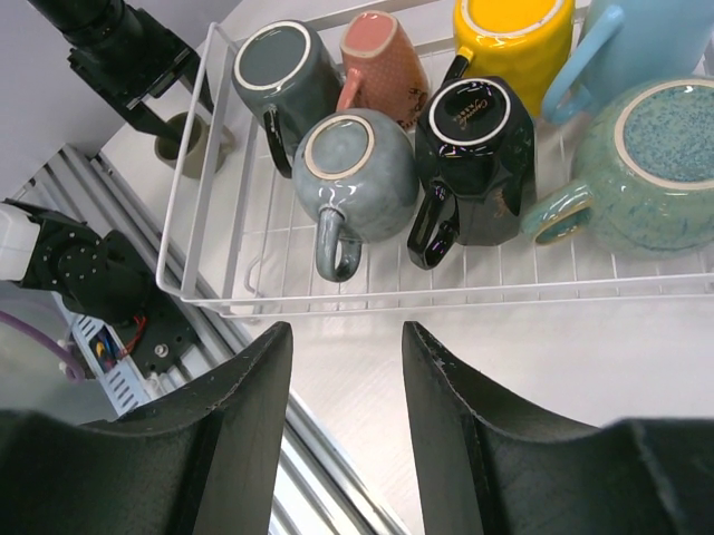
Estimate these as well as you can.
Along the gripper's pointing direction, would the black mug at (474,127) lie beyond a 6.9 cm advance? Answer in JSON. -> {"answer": true}
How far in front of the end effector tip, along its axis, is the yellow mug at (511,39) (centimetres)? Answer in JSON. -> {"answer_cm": 22.9}
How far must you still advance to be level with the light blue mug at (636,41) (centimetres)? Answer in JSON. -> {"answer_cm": 20.6}
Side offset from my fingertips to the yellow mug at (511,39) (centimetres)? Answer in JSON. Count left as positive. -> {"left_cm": -10.9}
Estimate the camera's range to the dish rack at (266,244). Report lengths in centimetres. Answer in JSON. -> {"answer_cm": 46.3}
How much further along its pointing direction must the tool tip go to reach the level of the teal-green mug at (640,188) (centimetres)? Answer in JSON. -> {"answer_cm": 10.8}
